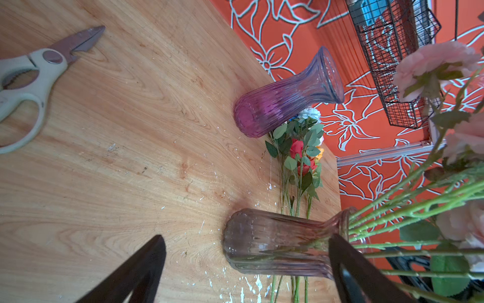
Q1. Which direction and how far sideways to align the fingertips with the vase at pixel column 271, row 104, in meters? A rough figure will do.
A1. 0.06 m to the right to line up with the vase at pixel column 271, row 104.

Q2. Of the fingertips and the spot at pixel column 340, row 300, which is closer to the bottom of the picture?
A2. The spot at pixel column 340, row 300 is closer to the bottom edge than the fingertips.

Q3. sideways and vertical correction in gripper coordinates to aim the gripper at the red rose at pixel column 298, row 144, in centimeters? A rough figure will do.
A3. In gripper coordinates, pointing the fingers straight at the red rose at pixel column 298, row 144 calls for a shift of 16 cm to the right and 13 cm down.

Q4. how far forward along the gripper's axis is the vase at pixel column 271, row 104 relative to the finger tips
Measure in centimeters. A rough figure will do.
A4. The vase at pixel column 271, row 104 is 29 cm ahead.

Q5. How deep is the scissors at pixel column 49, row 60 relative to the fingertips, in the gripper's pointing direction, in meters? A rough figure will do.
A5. Roughly 0.16 m ahead of the tips.

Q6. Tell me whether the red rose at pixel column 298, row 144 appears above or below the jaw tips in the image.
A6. The red rose at pixel column 298, row 144 appears above the jaw tips in the image.

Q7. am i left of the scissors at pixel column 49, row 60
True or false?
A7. false

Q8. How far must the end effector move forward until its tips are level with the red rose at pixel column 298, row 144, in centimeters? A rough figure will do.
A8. The red rose at pixel column 298, row 144 is 38 cm ahead.

